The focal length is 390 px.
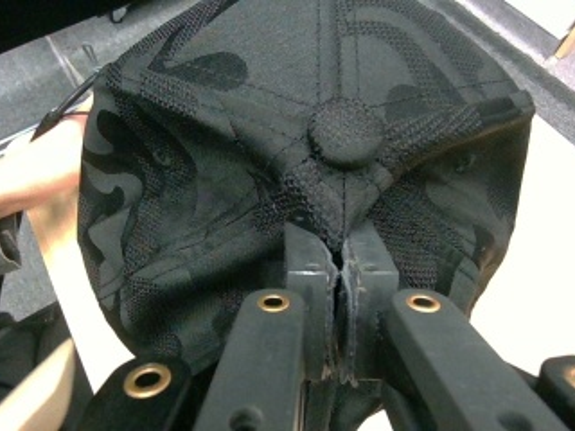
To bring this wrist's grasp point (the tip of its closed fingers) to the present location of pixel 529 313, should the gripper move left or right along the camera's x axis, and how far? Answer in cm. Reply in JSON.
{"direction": "right", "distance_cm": 23.8}

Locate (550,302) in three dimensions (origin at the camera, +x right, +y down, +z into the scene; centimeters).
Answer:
(27.4, 9.1, 40.1)

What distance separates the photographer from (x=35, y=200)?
14.89 inches

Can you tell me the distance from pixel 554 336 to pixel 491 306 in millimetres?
65

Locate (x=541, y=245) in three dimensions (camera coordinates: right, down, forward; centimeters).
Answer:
(28.2, 3.3, 42.8)

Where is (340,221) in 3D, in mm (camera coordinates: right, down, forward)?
(13, 2, 94)

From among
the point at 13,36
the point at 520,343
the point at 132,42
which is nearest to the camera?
the point at 520,343

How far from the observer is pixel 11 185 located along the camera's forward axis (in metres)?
0.359

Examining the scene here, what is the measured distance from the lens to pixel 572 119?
49.09 inches

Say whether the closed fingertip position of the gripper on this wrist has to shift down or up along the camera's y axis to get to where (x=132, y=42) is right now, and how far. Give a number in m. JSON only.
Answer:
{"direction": "up", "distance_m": 0.664}

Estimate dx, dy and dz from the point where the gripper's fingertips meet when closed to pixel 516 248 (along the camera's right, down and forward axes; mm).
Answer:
(243, 30, 315)

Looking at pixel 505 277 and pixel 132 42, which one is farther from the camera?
pixel 132 42

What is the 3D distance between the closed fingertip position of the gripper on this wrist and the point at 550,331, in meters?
0.392

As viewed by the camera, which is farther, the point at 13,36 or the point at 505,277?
the point at 13,36

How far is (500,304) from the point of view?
15.77 inches

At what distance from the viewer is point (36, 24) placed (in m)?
1.304

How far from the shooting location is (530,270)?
416mm

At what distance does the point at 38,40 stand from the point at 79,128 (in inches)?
57.13

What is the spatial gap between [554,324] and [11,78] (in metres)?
1.724

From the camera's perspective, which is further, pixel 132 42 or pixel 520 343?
pixel 132 42

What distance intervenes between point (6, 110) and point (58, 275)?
1.240 m

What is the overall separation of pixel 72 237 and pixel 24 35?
125.8 centimetres

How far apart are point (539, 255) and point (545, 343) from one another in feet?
0.310

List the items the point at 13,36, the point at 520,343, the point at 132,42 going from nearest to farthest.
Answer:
1. the point at 520,343
2. the point at 13,36
3. the point at 132,42

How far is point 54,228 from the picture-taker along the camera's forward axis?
444mm

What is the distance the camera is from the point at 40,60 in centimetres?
143.7

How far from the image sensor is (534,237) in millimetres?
432
